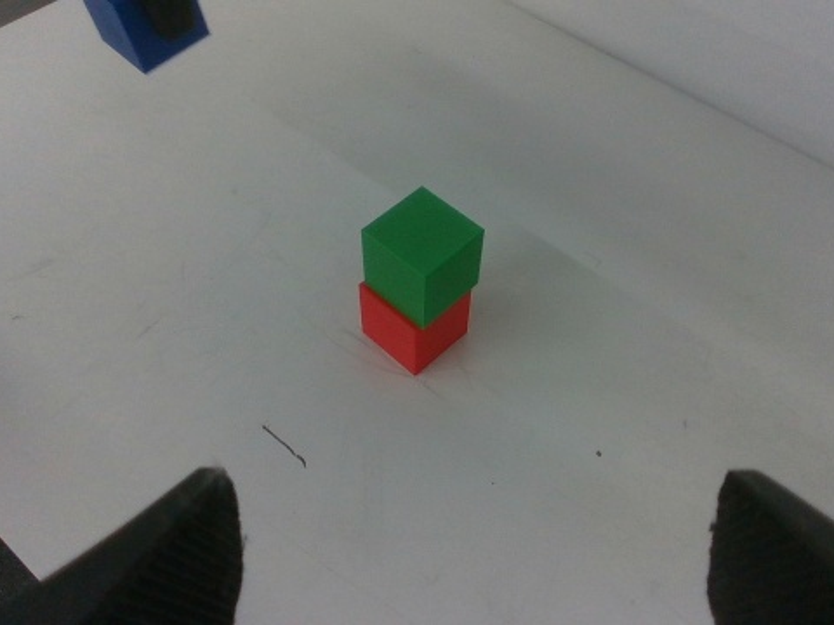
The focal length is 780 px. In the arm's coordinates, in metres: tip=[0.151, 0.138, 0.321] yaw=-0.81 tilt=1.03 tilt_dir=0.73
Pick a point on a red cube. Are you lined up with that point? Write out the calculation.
Red cube: pixel (409, 334)
Where the gripper would land if lowered vertically: below the image
Offset right in the image ≈ -0.013 m
Offset up in the image ≈ 0.237 m
Image right, in the arm's axes = (cos(yaw), sin(yaw)) = (cos(-0.81), sin(-0.81)) = (0.689, -0.724)
Image up, in the arm's axes = (-sin(yaw), cos(yaw)) = (0.724, 0.689)
Move = offset right * image right + offset up * image up = -0.013 * (0.689, -0.724) + 0.237 * (0.724, 0.689) = (0.163, 0.173) m
New position = tip + move = (0.151, 0.138) + (0.163, 0.173) = (0.314, 0.311) m
Distance to move = sqrt(0.163^2 + 0.173^2) = 0.238 m
Lined up (within 0.02 m)? 0.238 >= 0.02, so no
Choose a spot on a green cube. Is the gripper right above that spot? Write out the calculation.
Green cube: pixel (423, 256)
Where the gripper would land if lowered vertically: below the image
Offset right in the image ≈ -0.006 m
Offset up in the image ≈ 0.243 m
Image right, in the arm's axes = (cos(yaw), sin(yaw)) = (cos(-0.81), sin(-0.81)) = (0.689, -0.724)
Image up, in the arm's axes = (-sin(yaw), cos(yaw)) = (0.724, 0.689)
Move = offset right * image right + offset up * image up = -0.006 * (0.689, -0.724) + 0.243 * (0.724, 0.689) = (0.172, 0.172) m
New position = tip + move = (0.151, 0.138) + (0.172, 0.172) = (0.323, 0.310) m
Distance to move = sqrt(0.172^2 + 0.172^2) = 0.243 m
Lined up (within 0.02 m)? 0.243 >= 0.02, so no
